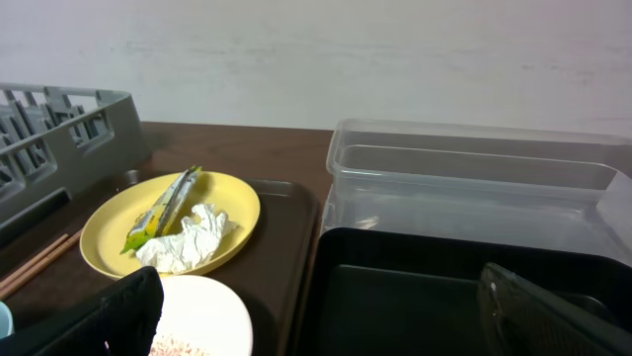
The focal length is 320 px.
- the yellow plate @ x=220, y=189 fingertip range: 13.6 in
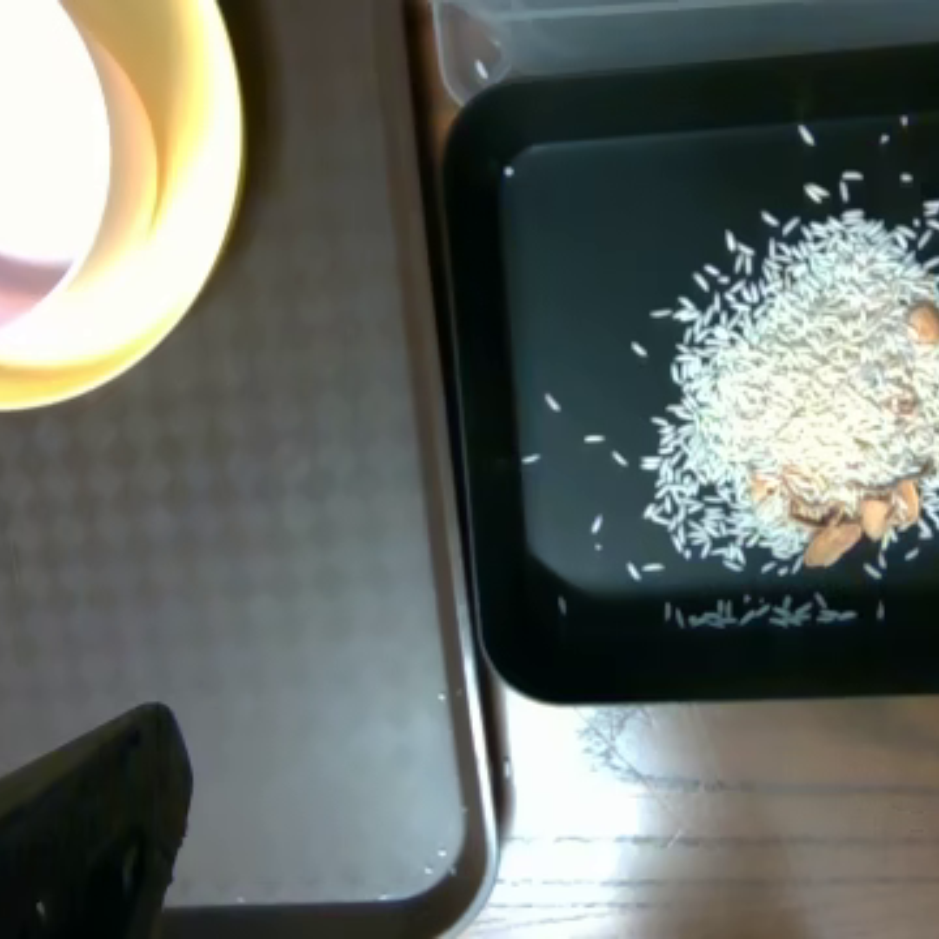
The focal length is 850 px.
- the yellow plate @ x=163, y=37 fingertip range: 11.1 in
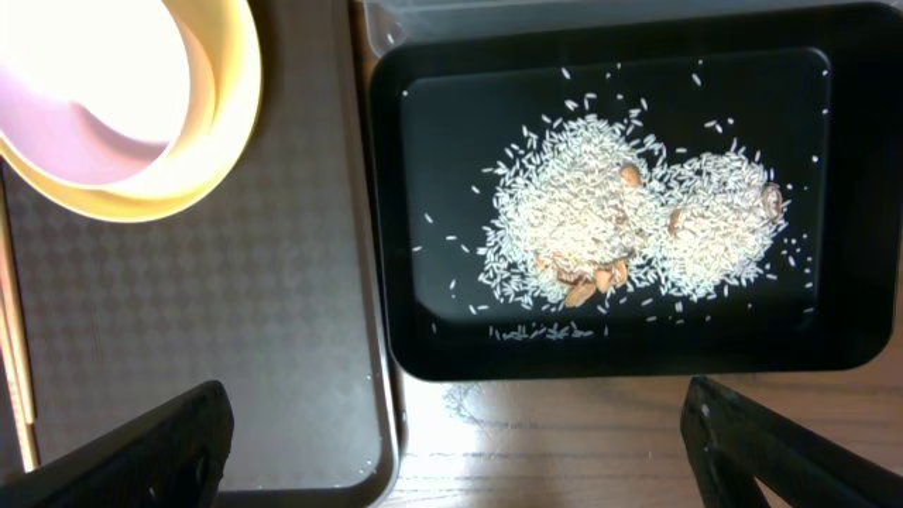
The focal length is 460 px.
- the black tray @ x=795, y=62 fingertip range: 11.6 in
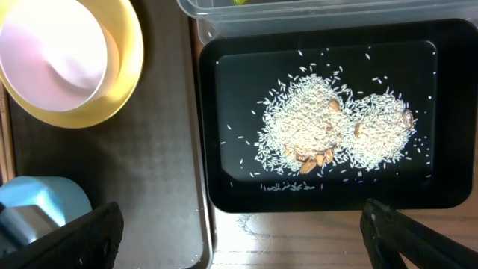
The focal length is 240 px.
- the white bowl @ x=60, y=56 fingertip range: 12.5 in
